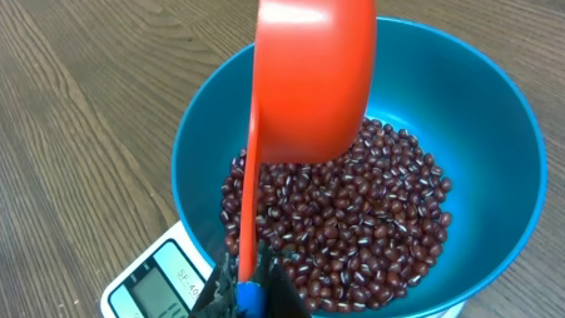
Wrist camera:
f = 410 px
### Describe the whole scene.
A blue bowl holding dark red beans sits on a white digital scale, which stands on a brown wood-grain table. An orange-red scoop is held above the bowl by a gripper with dark jaws at the bottom edge of the view.

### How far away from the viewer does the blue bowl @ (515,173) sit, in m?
around 0.185 meters

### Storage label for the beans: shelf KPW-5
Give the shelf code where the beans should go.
Shelf KPW-5

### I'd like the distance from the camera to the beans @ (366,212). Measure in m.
around 0.221 meters

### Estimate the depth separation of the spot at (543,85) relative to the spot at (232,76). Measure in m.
around 0.086 meters

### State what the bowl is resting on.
The bowl is resting on a white digital scale.

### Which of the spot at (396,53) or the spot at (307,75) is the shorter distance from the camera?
the spot at (307,75)

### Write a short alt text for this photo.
A gripper holds an orange-red scoop over a blue bowl of dark red beans on a digital scale.

